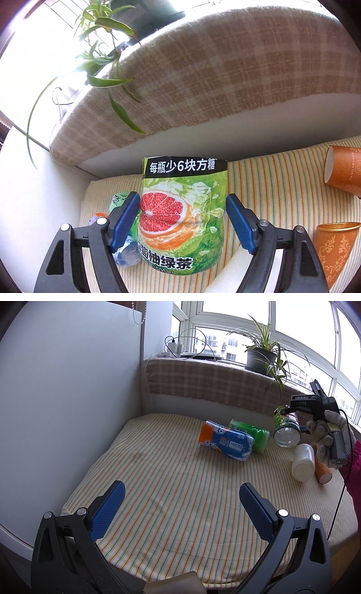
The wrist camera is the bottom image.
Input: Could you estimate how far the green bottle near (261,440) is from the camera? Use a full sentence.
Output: Looking through the camera, the green bottle near (261,440) is about 0.310 m away.
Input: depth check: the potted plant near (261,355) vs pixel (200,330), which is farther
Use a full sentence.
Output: Measured from the camera, the farther of the potted plant near (261,355) and pixel (200,330) is pixel (200,330).
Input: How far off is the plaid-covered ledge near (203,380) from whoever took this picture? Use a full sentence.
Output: The range from the camera to the plaid-covered ledge near (203,380) is 0.428 m.
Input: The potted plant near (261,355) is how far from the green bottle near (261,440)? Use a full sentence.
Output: As the crow flies, the green bottle near (261,440) to the potted plant near (261,355) is 0.392 m.
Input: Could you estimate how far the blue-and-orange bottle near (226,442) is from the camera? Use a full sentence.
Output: The blue-and-orange bottle near (226,442) has a depth from the camera of 0.296 m.
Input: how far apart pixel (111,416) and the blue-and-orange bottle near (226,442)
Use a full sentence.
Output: As the crow flies, pixel (111,416) to the blue-and-orange bottle near (226,442) is 0.317 m.
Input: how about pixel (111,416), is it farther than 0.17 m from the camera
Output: yes
